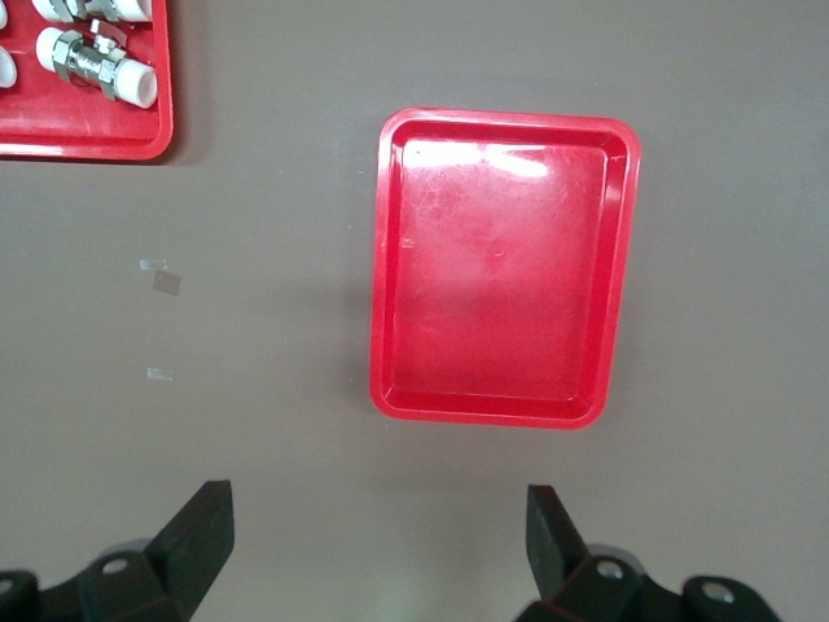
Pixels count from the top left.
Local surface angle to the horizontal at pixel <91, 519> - 0°
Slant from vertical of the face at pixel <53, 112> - 90°
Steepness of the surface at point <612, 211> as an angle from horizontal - 65°
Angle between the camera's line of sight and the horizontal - 78°
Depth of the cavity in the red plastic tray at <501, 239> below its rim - 2.9 centimeters
